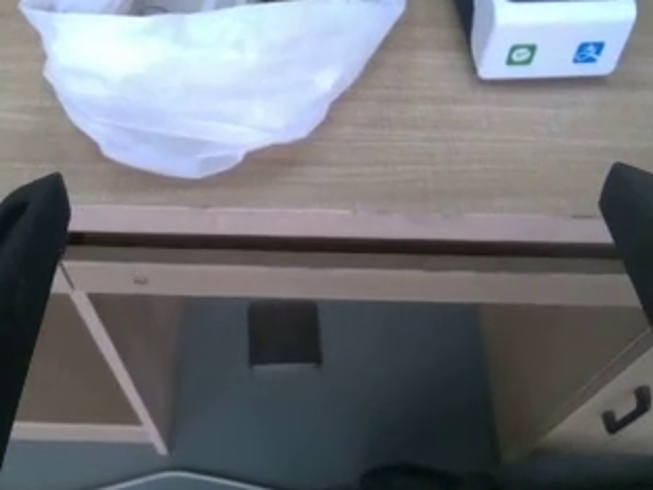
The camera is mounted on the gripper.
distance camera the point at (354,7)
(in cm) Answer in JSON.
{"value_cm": 39.9}
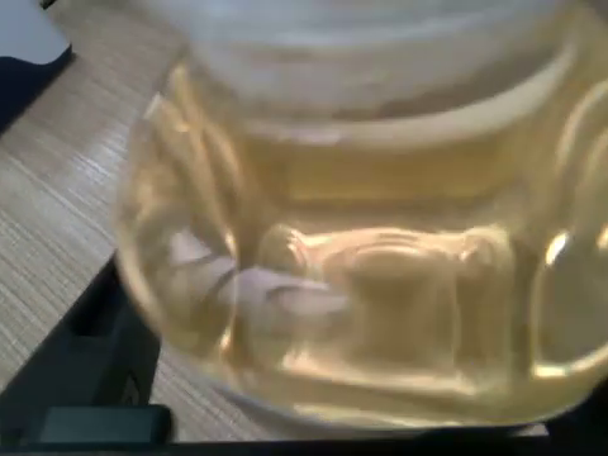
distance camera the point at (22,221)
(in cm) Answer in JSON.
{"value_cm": 22.2}
